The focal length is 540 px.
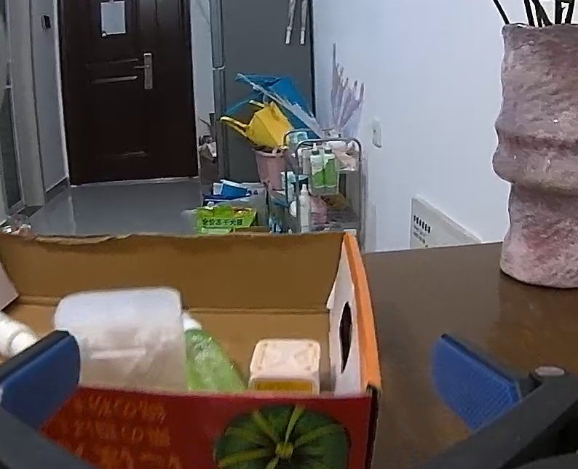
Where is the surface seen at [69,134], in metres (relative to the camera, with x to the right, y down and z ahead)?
(-1.968, -0.887, 4.538)

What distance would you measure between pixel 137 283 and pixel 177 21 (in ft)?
14.63

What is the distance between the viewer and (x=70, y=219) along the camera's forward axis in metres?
3.63

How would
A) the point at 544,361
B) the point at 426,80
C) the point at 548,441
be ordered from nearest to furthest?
the point at 548,441, the point at 544,361, the point at 426,80

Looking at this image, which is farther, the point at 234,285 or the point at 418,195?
the point at 418,195

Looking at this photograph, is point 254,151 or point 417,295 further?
point 254,151

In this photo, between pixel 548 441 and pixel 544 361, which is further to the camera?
pixel 544 361

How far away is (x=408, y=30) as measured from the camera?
4.814 feet

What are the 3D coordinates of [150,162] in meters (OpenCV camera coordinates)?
(-1.238, -0.641, 4.718)

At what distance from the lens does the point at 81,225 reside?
3.47 metres

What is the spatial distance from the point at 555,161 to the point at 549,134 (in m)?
0.03

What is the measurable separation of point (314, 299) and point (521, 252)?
21.3 centimetres

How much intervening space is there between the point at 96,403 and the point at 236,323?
21.9cm

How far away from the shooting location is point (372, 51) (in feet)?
6.05

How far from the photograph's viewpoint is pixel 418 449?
0.923ft

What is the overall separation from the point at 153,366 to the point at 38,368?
0.15m

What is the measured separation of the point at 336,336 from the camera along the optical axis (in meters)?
0.37

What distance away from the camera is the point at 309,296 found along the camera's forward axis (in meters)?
0.45

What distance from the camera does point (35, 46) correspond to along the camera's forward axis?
3.77 metres

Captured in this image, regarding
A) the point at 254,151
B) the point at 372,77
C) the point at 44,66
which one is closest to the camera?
the point at 372,77

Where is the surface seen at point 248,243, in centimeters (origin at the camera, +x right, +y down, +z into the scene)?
(-3.3, 0.7, 44.0)

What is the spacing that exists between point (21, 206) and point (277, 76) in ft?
7.44

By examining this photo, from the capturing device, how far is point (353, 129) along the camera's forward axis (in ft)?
7.19
